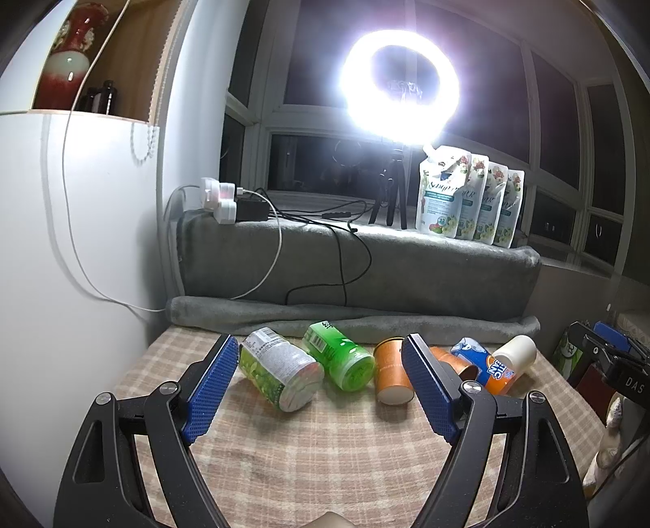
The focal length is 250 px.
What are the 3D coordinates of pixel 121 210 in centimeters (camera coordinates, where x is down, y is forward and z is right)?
(-10.0, 31.0, -33.1)

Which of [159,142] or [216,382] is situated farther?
[159,142]

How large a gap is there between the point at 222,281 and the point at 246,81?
0.98m

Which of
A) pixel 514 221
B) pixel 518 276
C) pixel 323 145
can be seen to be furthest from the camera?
pixel 323 145

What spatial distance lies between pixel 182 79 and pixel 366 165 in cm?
93.5

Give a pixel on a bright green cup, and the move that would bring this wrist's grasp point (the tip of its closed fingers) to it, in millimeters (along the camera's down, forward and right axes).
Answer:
(341, 358), offset (85, 196, 29)

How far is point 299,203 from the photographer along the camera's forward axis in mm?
1145

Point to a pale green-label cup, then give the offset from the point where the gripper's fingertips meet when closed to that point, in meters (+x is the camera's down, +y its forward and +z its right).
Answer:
(280, 374), offset (0.082, 0.132, -0.044)

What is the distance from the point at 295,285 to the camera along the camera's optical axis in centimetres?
46.2

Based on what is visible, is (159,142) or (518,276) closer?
(159,142)

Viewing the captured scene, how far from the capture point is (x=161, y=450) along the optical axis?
4.4cm

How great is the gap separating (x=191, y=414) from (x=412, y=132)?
565 millimetres

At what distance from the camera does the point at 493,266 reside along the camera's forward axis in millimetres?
439

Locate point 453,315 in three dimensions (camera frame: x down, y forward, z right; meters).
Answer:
(0.098, 0.479, 0.288)

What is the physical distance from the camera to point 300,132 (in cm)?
103.8

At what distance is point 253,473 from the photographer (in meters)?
0.19

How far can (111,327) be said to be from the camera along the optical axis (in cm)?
30.0

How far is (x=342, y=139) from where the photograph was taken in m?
1.08

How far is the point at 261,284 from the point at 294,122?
35.23 inches
